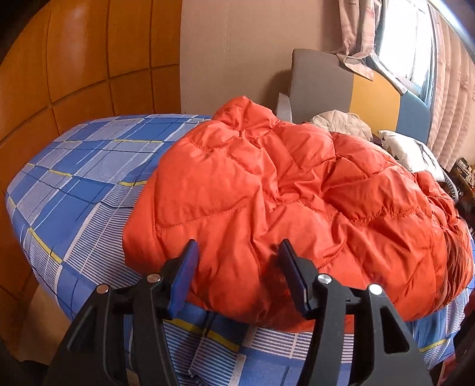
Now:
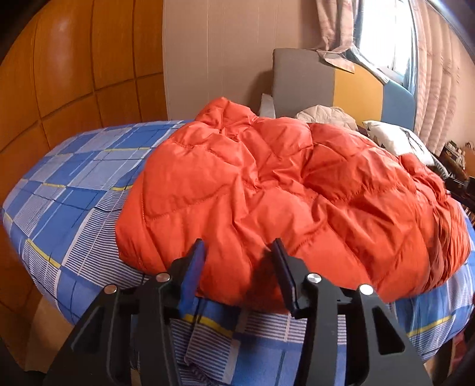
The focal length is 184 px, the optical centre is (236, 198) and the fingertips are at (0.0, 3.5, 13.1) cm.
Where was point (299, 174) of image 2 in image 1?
[319, 187]
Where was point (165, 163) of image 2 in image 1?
[181, 166]
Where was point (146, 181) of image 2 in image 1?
[159, 184]
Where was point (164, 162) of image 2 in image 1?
[181, 165]
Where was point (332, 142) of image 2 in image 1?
[355, 156]
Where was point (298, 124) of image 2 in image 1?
[321, 133]
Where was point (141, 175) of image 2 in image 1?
[153, 175]
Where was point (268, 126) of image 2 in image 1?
[290, 132]
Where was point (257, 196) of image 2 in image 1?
[277, 211]
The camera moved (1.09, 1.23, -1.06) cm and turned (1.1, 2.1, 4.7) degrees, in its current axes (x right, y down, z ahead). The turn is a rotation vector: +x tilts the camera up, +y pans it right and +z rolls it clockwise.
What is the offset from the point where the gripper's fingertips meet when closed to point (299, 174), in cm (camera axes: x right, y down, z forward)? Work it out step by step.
Match in image 1: (319, 187)
Lens distortion: too large to triangulate
Depth ~ 19.1 cm
Right of the camera ~ 6.8 cm
Down from the camera ~ -2.7 cm
From the fingertips = (right, down, depth) - fingertips = (6.8, -2.7, 19.1) - (0.0, 3.5, 13.1) = (6.8, -6.2, 6.0) cm
Between the fingers? no
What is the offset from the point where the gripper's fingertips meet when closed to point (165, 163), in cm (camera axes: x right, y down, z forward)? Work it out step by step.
Match in image 1: (181, 166)
Lens distortion: too large to triangulate
Depth ~ 15.1 cm
Right of the camera ~ -6.3 cm
Down from the camera ~ -3.2 cm
From the fingertips = (right, down, depth) - fingertips = (-6.3, -3.2, 15.1) - (0.0, 3.5, 13.1) = (-6.3, -6.7, 2.0) cm
Between the fingers? no
